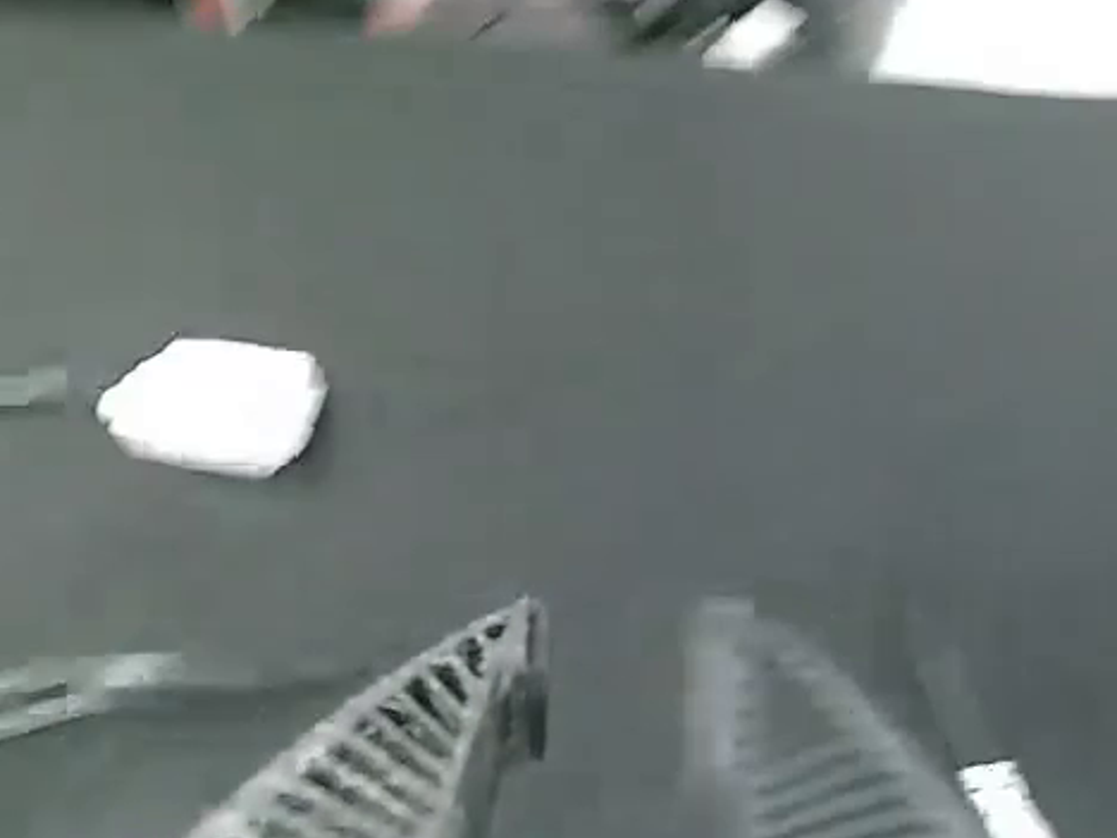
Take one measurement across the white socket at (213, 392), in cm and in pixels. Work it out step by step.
Physical size ~ 4.3 cm
Edges: (201, 472), (221, 340)
Size in the image = sqrt((221 - 201)**2 + (472 - 340)**2) = 134 px
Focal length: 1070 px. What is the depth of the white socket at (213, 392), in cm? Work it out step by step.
Distance = focal length * physical size / size in the image = 1070 * 4.3 / 134 = 34.3 cm
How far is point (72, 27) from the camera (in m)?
0.414
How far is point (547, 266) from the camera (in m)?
0.390
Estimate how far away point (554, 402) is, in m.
0.363
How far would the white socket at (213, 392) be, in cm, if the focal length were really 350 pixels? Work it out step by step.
Distance = focal length * physical size / size in the image = 350 * 4.3 / 134 = 11.2 cm
